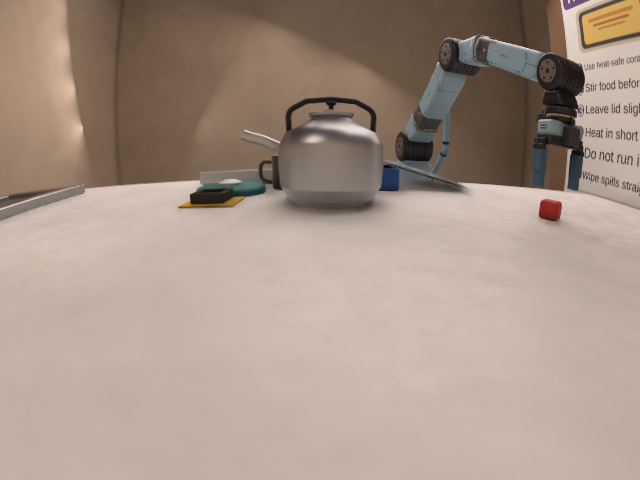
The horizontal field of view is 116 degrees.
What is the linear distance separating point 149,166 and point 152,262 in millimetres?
2741

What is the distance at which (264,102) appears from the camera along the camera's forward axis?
2.415m

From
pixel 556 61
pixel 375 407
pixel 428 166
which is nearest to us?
pixel 375 407

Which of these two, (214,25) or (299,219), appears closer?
(299,219)

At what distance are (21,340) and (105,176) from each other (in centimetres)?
291.5

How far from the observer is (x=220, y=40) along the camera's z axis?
2.243 m

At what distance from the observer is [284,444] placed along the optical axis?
4.54 inches

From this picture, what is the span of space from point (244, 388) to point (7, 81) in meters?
2.417

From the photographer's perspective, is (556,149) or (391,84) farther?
(391,84)

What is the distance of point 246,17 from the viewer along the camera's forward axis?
2.182 metres

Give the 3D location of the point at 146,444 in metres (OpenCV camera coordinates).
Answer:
(-0.077, 0.090, 0.105)

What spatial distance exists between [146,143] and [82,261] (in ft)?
8.898

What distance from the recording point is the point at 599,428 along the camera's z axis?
94 millimetres

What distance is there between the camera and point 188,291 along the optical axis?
253 mm

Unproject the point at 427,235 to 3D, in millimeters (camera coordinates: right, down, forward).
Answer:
(147, -6, 417)

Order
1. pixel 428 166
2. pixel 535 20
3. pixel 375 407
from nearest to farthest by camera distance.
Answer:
1. pixel 375 407
2. pixel 428 166
3. pixel 535 20

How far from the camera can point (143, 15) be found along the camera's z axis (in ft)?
6.981

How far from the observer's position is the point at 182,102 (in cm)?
240.6

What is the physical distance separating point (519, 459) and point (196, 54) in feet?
9.841

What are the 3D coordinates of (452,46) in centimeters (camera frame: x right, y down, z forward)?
(39.2, -57.2, 75.9)

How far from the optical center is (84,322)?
0.191 metres

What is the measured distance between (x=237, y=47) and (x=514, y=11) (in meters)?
2.615

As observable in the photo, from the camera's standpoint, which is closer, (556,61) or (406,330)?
(406,330)
